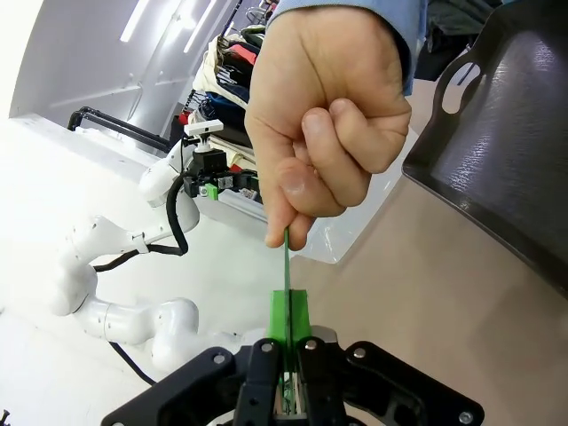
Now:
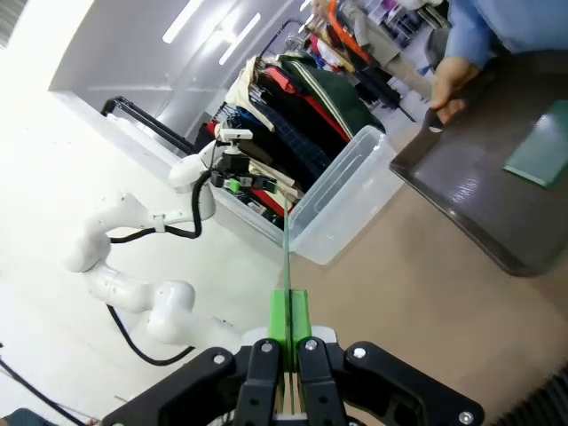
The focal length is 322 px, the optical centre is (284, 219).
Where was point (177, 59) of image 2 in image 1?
[139, 56]
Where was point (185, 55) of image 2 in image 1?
[147, 50]
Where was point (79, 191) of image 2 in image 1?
[61, 214]
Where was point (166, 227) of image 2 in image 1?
[149, 246]
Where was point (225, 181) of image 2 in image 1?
[201, 188]
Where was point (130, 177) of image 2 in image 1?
[109, 189]
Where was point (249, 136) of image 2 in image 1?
[220, 126]
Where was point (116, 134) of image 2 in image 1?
[87, 146]
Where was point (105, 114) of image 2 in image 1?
[72, 129]
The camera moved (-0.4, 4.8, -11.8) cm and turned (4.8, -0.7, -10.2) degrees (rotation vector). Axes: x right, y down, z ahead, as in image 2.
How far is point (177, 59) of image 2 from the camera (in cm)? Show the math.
Match in image 1: (139, 56)
Lens distortion: too large to triangulate
Depth by eye ≈ 334.8 cm
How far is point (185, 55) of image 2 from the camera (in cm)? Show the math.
Match in image 1: (147, 50)
Lens distortion: too large to triangulate
Depth by eye ≈ 344.3 cm
